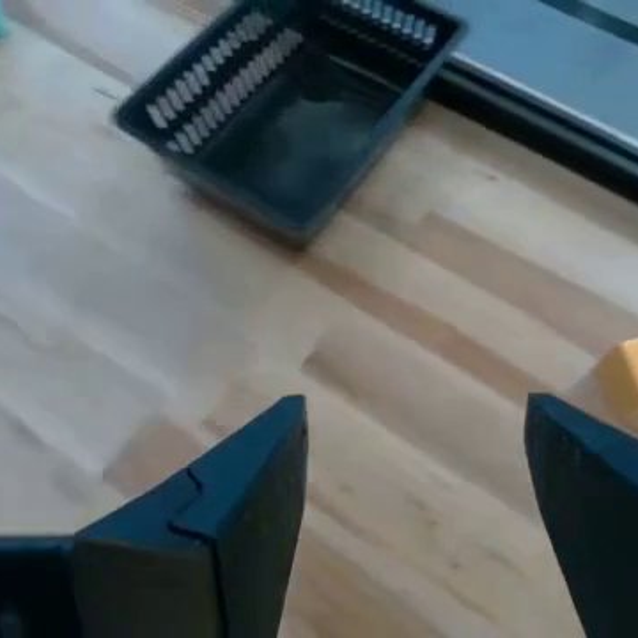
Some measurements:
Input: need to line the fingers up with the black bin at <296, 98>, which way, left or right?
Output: Left
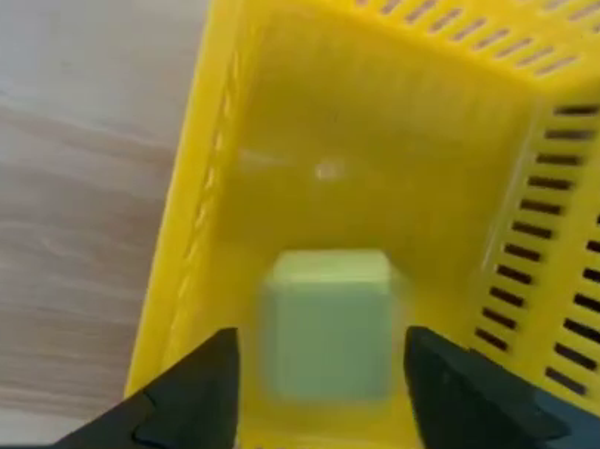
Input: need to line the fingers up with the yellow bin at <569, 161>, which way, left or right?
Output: Right
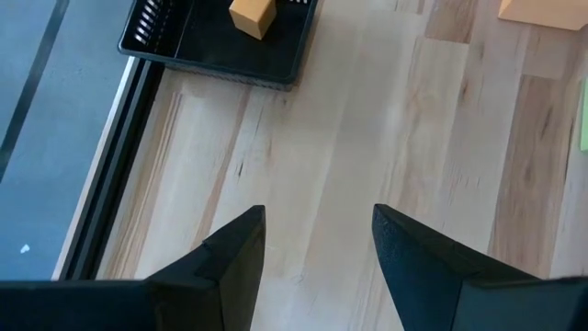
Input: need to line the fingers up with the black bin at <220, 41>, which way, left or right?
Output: Left
